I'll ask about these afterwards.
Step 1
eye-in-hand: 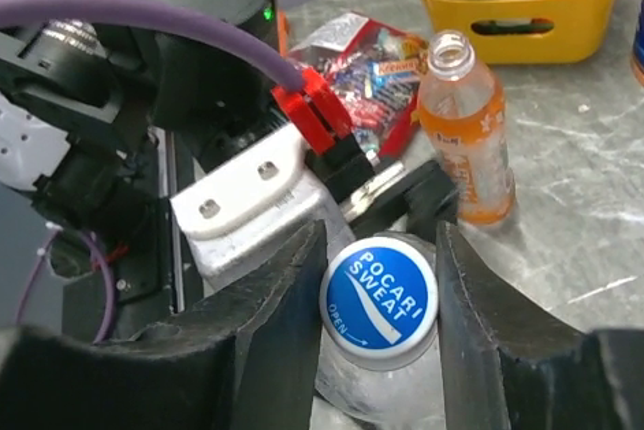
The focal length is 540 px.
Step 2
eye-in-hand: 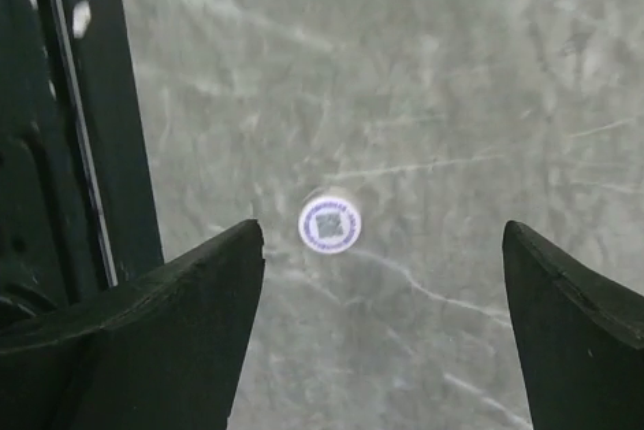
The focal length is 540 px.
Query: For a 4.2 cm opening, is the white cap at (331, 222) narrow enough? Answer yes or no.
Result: Yes.
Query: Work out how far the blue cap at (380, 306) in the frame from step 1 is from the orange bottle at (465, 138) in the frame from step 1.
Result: Estimated: 26.6 cm.
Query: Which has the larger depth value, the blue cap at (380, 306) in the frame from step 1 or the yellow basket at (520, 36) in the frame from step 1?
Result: The yellow basket is further.
